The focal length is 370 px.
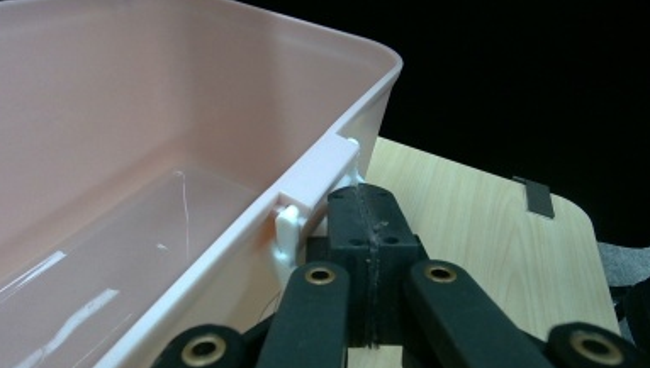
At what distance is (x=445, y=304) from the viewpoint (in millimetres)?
60

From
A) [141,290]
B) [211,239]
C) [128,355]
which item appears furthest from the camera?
[211,239]

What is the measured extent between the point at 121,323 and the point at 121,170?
0.100 m

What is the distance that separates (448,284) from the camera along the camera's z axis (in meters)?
0.065

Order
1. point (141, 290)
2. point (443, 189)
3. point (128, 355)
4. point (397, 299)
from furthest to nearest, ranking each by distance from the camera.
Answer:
point (443, 189)
point (141, 290)
point (397, 299)
point (128, 355)

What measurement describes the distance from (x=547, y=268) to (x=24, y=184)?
32.3cm

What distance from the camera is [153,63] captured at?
0.231 m

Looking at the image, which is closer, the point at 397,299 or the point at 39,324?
the point at 397,299

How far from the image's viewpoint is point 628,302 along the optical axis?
24.5 centimetres

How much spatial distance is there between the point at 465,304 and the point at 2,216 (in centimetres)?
22.2

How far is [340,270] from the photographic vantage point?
70 mm

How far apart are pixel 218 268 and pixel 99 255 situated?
0.614 feet

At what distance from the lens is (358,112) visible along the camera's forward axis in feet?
0.391

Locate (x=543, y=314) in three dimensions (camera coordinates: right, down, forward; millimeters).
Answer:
(136, 81, 226)

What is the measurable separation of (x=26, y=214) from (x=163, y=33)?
0.127 meters

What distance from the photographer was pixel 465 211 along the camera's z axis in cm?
29.3

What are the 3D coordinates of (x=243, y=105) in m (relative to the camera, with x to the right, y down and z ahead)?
(-0.052, -0.050, 0.237)

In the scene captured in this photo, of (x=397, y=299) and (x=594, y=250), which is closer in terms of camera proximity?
(x=397, y=299)

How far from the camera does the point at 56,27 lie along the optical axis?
175 mm

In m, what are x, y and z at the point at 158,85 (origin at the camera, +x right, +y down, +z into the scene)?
(-0.108, -0.064, 0.240)

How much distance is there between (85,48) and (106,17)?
2.0 cm

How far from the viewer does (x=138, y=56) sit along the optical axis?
0.221 metres

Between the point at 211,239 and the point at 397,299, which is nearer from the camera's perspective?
the point at 397,299
